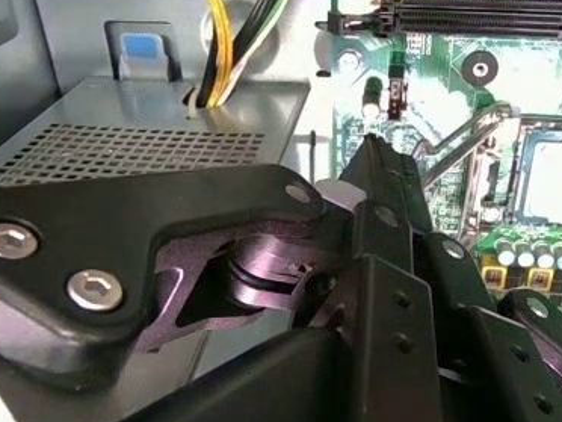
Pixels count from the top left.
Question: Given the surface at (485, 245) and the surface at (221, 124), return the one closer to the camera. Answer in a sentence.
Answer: The surface at (221, 124) is the nearer one.

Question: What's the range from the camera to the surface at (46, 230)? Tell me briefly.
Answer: Around 8.0 cm.

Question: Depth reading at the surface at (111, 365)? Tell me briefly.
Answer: Around 7.2 cm.

